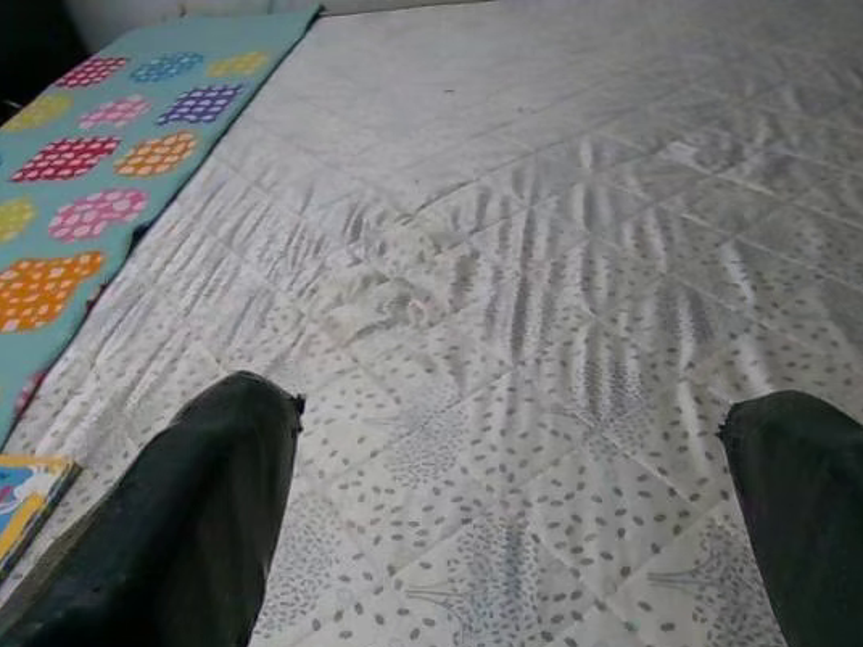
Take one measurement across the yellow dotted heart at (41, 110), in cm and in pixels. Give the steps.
Physical size ≈ 12.9 cm
Endpoints: (2, 130), (68, 97)
Size in the image = √((68 - 2)² + (130 - 97)²) = 74 px
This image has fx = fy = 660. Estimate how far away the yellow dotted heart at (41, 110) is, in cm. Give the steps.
Depth = focal length × physical size / size in the image = 660 × 12.9 / 74 = 115.1 cm
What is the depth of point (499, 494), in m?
0.490
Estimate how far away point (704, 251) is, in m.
0.667
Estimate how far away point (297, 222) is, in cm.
80.7
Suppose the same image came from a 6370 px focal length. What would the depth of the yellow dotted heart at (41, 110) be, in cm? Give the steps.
Depth = focal length × physical size / size in the image = 6370 × 12.9 / 74 = 1110.4 cm
